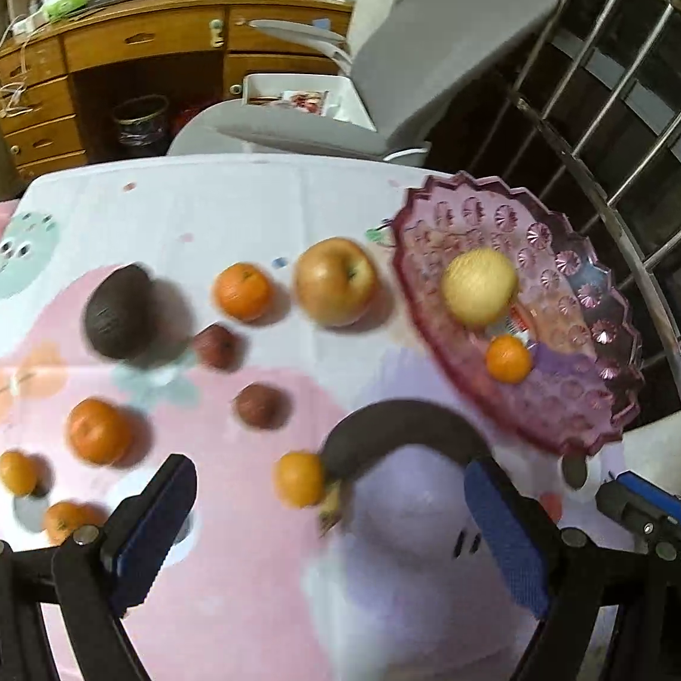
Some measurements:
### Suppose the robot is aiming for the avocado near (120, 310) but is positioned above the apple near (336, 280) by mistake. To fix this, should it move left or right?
left

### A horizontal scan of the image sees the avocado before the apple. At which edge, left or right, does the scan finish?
right

